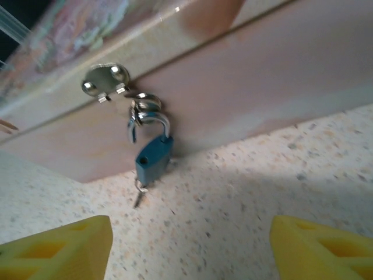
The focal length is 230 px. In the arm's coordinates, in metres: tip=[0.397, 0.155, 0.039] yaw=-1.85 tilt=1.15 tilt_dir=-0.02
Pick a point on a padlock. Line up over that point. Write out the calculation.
Padlock: at (154, 159)
Spot straight below the gripper: (219, 241)
Gap right in the picture ≈ -0.020 m
Gap up in the picture ≈ 0.038 m
Picture right, in the arm's axes = (cos(yaw), sin(yaw)) = (cos(-1.85), sin(-1.85)) = (-0.276, -0.961)
Picture up, in the arm's axes = (-sin(yaw), cos(yaw)) = (0.961, -0.276)
Move = gap right × picture right + gap up × picture up = -0.020 × (-0.276, -0.961) + 0.038 × (0.961, -0.276) = (0.042, 0.009) m
Target = tip + move = (0.397, 0.155) + (0.042, 0.009) = (0.439, 0.164) m
Distance to move = √(0.042² + 0.009²) = 0.043 m
Lined up already (within 0.02 m)? 0.043 ≥ 0.02, so no
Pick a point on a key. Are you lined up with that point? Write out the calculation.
Key: at (139, 195)
Spot straight below the gripper: (219, 241)
Gap right in the picture ≈ -0.056 m
Gap up in the picture ≈ 0.036 m
Picture right, in the arm's axes = (cos(yaw), sin(yaw)) = (cos(-1.85), sin(-1.85)) = (-0.276, -0.961)
Picture up, in the arm's axes = (-sin(yaw), cos(yaw)) = (0.961, -0.276)
Move = gap right × picture right + gap up × picture up = -0.056 × (-0.276, -0.961) + 0.036 × (0.961, -0.276) = (0.050, 0.044) m
Target = tip + move = (0.397, 0.155) + (0.050, 0.044) = (0.447, 0.199) m
Distance to move = √(0.050² + 0.044²) = 0.067 m
Lined up (within 0.02 m)? 0.067 ≥ 0.02, so no
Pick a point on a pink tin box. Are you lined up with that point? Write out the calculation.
Pink tin box: at (250, 76)
Spot straight below the gripper: (219, 241)
Gap right in the picture ≈ 0.039 m
Gap up in the picture ≈ 0.053 m
Picture right, in the arm's axes = (cos(yaw), sin(yaw)) = (cos(-1.85), sin(-1.85)) = (-0.276, -0.961)
Picture up, in the arm's axes = (-sin(yaw), cos(yaw)) = (0.961, -0.276)
Move = gap right × picture right + gap up × picture up = 0.039 × (-0.276, -0.961) + 0.053 × (0.961, -0.276) = (0.040, -0.052) m
Target = tip + move = (0.397, 0.155) + (0.040, -0.052) = (0.437, 0.103) m
Distance to move = √(0.040² + (-0.052)²) = 0.066 m
Lined up (within 0.02 m)? 0.066 ≥ 0.02, so no
